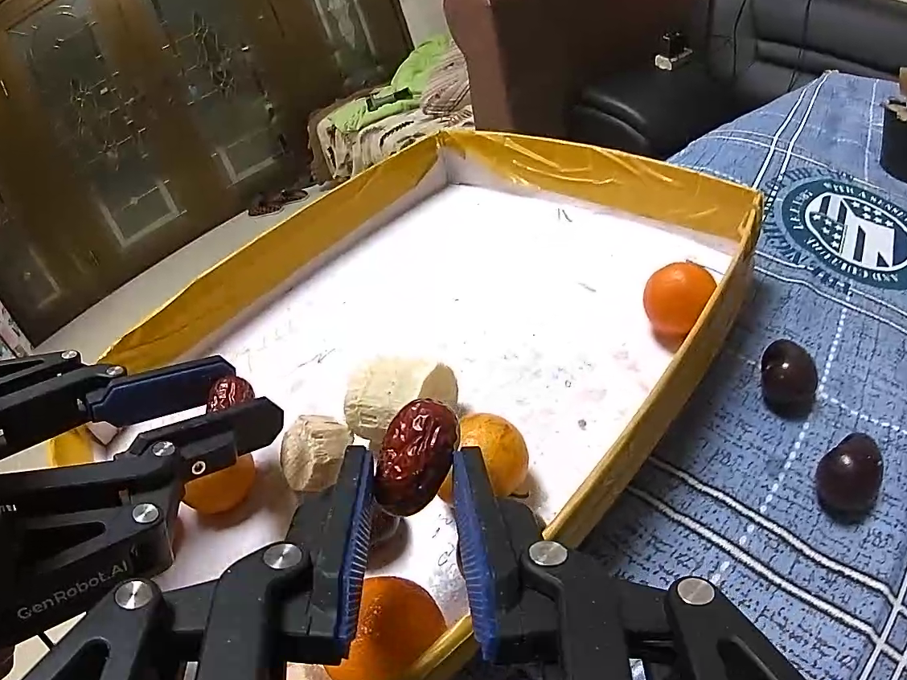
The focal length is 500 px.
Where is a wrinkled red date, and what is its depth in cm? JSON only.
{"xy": [415, 460], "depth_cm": 11.8}
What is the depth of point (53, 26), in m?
1.79
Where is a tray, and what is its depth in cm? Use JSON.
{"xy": [499, 257], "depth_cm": 27.3}
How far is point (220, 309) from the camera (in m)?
0.28
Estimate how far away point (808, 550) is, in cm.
11.5
